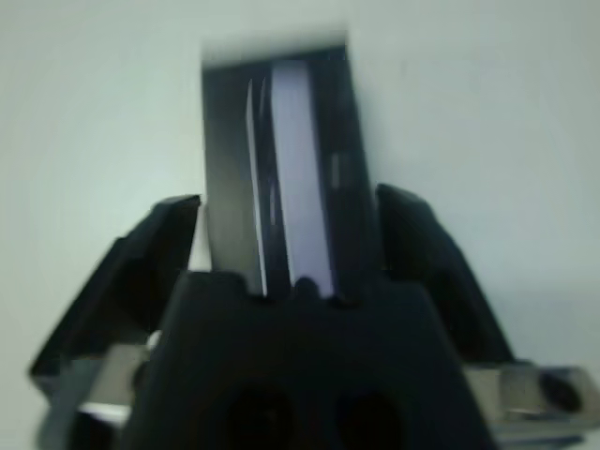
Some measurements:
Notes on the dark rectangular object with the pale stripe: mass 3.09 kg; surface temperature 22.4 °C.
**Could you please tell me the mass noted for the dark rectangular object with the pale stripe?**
The noted mass of the dark rectangular object is 3.09 kg.

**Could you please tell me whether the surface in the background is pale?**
Yes, the background surface is pale.

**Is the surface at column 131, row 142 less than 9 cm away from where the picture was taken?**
no

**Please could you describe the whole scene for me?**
A black gripper with some metallic-looking parts reaches in from the bottom of the view. Just beyond it is a dark rectangular object with a pale lavender-grey band running along it. The surroundings are a plain, pale surface, and the whole image is quite blurry.

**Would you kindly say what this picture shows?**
The picture shows a blurry close view of a black gripper in front of a dark, roughly rectangular object with a light lengthwise stripe, against a pale surface.

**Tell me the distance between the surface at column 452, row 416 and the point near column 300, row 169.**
approx. 8.0 cm

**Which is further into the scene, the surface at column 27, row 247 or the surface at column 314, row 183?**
the surface at column 27, row 247

